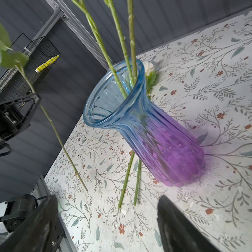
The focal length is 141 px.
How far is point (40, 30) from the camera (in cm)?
68.2
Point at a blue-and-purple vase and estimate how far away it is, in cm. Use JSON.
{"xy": [148, 130], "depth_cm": 19.0}
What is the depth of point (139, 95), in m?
0.15
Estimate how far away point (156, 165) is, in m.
0.23
